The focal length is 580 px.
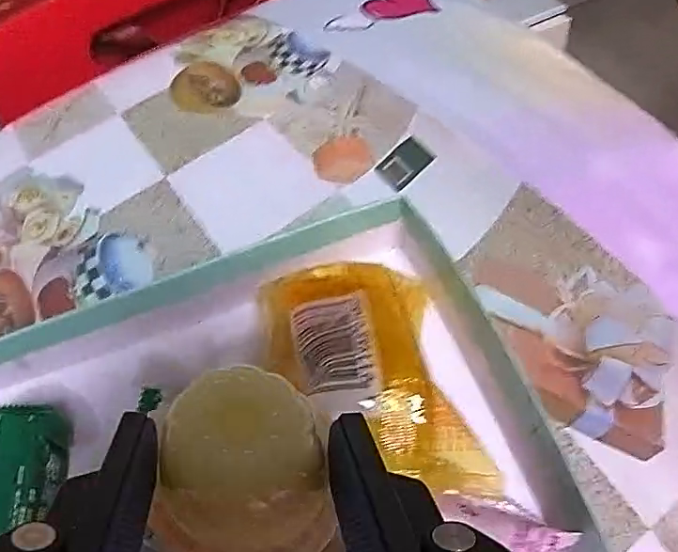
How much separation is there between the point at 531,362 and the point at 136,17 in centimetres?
37.9

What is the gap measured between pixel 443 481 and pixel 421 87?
0.752 feet

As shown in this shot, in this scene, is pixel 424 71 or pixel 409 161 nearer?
pixel 409 161

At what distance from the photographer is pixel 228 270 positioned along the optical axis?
0.733 ft

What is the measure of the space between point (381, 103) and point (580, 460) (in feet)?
0.64

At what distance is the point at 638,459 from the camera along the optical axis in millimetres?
186

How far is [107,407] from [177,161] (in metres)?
0.14

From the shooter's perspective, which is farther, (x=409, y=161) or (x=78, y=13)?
(x=78, y=13)

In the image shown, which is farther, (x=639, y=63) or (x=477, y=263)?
(x=639, y=63)

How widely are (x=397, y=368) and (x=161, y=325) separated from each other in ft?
0.38

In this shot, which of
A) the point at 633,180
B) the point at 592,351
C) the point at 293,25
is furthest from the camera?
the point at 293,25

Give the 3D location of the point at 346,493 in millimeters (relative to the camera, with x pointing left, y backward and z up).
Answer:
(-2, -94, -37)

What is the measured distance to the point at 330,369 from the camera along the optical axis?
0.15m

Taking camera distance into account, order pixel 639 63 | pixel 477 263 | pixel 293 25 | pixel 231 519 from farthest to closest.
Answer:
1. pixel 639 63
2. pixel 293 25
3. pixel 477 263
4. pixel 231 519

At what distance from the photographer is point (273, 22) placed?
361 millimetres

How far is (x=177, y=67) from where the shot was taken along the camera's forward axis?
340mm

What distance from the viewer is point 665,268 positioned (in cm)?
23.9

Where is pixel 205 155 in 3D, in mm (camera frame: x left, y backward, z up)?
(69, -294, 64)

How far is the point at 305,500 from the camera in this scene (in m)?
0.10

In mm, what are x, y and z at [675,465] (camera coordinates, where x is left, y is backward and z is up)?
(-127, -179, -67)

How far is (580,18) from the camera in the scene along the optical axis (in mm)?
1188

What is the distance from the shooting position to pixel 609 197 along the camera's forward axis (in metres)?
0.27

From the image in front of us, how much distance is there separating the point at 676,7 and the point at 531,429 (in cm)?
158.1
